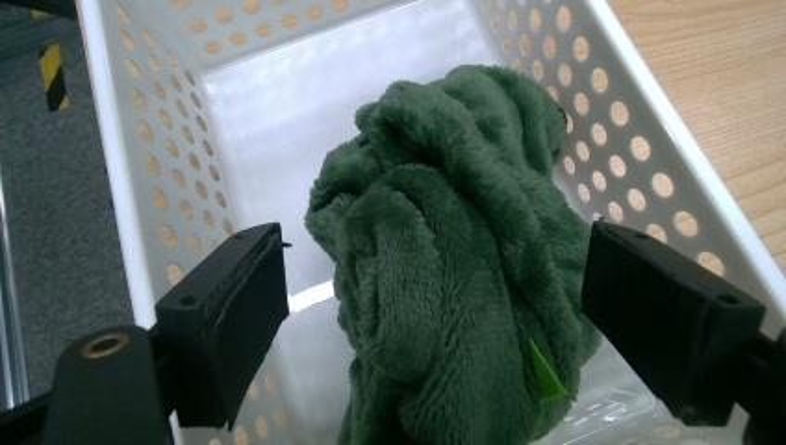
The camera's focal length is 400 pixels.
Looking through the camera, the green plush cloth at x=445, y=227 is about 10.2 cm away.
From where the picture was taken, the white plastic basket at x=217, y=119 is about 21.1 cm away.
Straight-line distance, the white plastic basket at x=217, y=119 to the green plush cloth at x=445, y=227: 16.2 cm.
